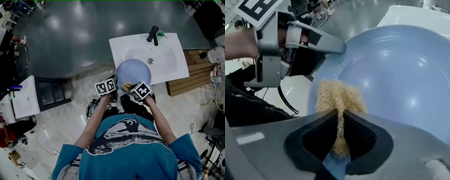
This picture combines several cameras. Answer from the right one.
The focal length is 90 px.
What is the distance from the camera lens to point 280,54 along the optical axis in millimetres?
100

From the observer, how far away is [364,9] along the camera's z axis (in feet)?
3.843

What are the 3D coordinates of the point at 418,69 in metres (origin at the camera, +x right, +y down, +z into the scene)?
(0.132, -0.026, 0.106)

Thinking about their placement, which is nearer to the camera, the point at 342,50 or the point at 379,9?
the point at 342,50

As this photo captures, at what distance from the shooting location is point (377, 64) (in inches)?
5.58

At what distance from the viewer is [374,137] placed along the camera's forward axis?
6.3 centimetres

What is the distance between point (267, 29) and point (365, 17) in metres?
1.584

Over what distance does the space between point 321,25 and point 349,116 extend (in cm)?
212.9

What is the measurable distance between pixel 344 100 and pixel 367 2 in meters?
2.415

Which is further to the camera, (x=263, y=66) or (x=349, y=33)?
(x=349, y=33)

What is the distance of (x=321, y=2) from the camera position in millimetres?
1267

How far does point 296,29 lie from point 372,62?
139 mm

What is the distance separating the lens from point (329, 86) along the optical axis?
0.392ft

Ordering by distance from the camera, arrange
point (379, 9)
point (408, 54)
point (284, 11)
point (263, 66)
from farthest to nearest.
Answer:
point (379, 9), point (408, 54), point (263, 66), point (284, 11)

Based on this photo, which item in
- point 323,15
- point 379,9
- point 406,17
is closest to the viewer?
point 406,17

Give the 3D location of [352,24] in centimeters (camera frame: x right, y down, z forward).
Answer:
(24.5, -106.5, 112.8)

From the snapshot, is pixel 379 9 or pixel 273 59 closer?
pixel 273 59

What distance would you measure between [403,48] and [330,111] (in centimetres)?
16.4

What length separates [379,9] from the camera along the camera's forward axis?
0.986m

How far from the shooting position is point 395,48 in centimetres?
12.7

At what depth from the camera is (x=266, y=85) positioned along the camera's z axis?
0.353 feet

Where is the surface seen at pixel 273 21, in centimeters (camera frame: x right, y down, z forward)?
(-8.0, -7.7, 6.9)

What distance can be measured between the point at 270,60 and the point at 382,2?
7.089 ft
